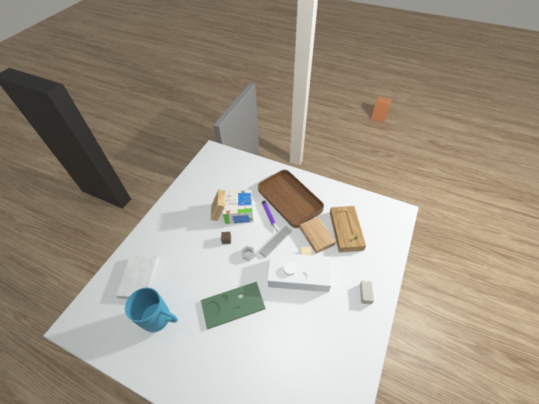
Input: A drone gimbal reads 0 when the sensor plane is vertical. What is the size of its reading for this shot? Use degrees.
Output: 53 degrees
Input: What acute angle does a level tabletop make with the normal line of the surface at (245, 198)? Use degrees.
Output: 90 degrees
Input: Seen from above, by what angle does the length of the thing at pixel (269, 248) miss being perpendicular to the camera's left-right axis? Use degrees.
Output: 43 degrees
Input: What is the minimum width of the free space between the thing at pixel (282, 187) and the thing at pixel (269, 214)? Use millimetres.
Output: 8 mm
